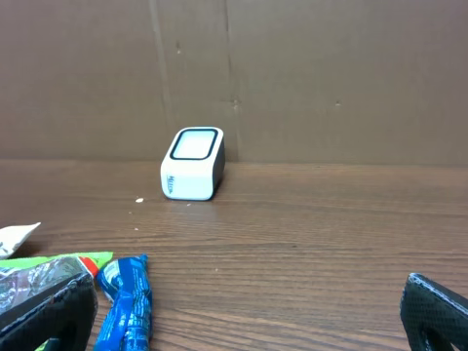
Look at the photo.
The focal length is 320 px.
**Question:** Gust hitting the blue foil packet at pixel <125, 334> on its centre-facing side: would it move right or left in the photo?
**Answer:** left

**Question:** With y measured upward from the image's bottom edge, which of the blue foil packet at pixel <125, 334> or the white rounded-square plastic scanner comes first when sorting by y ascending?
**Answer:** the blue foil packet

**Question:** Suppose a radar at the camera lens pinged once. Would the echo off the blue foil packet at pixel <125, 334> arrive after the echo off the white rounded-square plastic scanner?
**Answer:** no

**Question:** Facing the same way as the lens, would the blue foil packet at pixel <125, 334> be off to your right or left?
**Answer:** left

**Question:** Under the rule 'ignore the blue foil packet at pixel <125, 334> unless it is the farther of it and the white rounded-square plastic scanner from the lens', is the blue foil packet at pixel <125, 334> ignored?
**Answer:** yes

